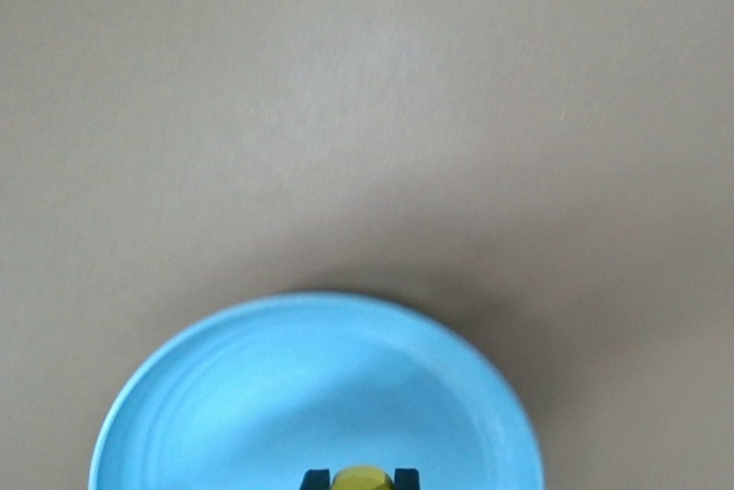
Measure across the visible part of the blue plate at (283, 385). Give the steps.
Real size: about 17.8 cm
Edges: (99, 437), (523, 414)
Size in the image = sqrt((523 - 99)^2 + (437 - 414)^2) = 425 px
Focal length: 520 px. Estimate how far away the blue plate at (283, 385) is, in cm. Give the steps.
Depth = focal length * real size / size in the image = 520 * 17.8 / 425 = 21.8 cm
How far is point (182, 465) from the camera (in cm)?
23.8
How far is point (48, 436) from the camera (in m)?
0.239
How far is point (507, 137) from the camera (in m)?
0.218
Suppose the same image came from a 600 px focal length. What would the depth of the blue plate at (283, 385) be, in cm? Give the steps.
Depth = focal length * real size / size in the image = 600 * 17.8 / 425 = 25.1 cm
